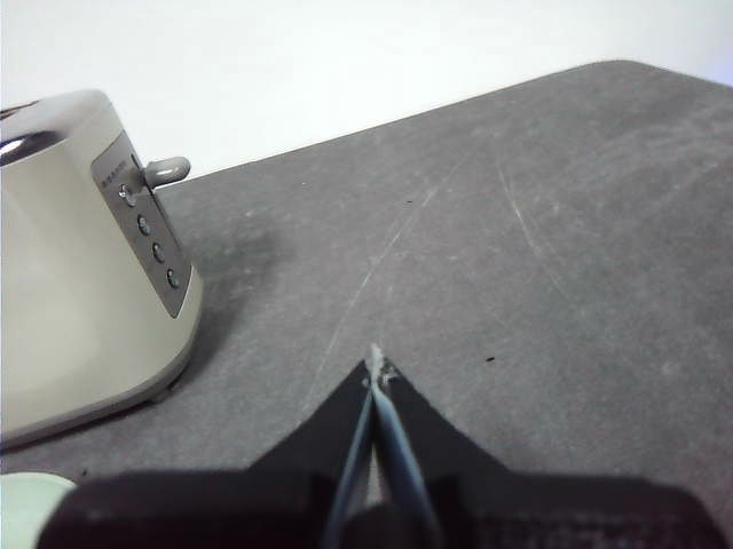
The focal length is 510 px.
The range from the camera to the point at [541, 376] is 0.29 m.
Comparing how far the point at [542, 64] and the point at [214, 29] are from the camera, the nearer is the point at [214, 29].
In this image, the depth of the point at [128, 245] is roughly 0.31 m.
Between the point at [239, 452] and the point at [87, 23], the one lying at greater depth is the point at [87, 23].
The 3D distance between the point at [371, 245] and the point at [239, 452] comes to 0.23 m.
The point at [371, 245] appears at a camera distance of 0.47 m.
